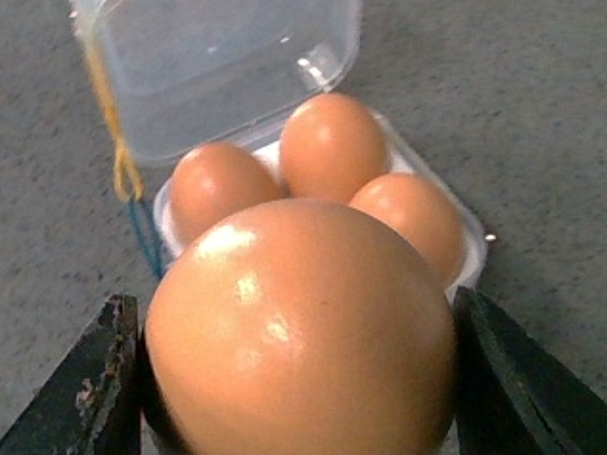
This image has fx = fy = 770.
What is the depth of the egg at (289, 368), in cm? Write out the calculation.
Real size ~ 3.6 cm
Edge pixels: (150, 368), (454, 368)
Size in pixels = 454 - 150 = 304 px
Distance from the camera = focal length * real size / size in pixels = 770 * 3.6 / 304 = 9.1 cm
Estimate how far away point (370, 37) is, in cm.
40.2
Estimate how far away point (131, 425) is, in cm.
8.8
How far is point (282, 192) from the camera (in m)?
0.293
